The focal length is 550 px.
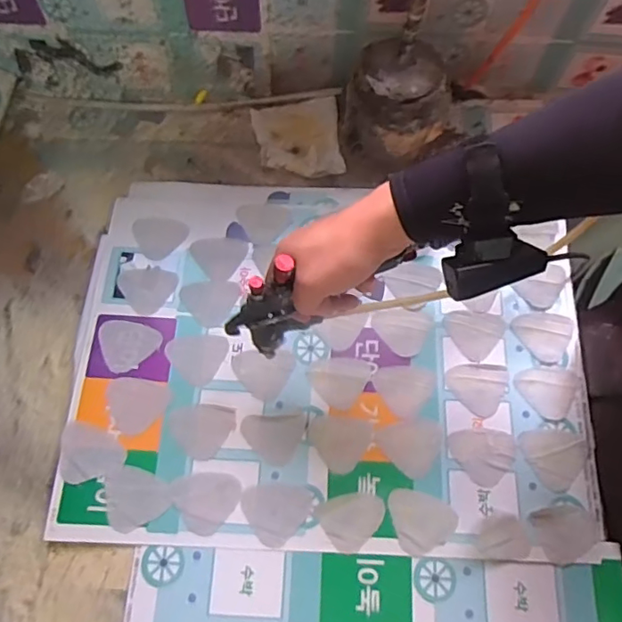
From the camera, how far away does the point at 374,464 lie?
54.9cm

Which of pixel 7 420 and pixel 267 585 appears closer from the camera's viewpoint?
pixel 267 585

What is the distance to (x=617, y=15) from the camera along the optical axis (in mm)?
603

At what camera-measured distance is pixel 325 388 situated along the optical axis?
57.5 centimetres

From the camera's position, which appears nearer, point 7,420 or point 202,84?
point 7,420

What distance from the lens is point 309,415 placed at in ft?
1.845

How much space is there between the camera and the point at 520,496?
21.09 inches

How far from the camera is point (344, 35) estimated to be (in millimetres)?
638

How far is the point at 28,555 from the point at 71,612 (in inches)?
2.66

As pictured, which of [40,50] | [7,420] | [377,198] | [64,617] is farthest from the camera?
[40,50]

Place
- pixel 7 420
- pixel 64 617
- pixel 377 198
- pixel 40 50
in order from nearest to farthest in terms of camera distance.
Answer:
pixel 377 198 → pixel 64 617 → pixel 7 420 → pixel 40 50

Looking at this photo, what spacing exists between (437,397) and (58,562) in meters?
0.399

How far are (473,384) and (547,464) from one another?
10.5 centimetres

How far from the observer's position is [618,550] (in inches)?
20.76

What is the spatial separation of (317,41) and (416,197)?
0.373 m

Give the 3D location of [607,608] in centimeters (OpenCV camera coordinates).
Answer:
(27.9, 28.0, 51.5)

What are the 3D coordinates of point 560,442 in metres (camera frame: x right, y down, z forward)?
(0.254, 0.133, 0.554)

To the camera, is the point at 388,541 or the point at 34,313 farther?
the point at 34,313

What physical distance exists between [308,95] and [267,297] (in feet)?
1.224

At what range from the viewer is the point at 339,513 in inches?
20.95

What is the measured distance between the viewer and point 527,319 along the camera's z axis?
0.594 metres

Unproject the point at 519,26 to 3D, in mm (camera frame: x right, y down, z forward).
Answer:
(237, -324, 622)

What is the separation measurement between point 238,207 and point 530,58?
1.303 feet
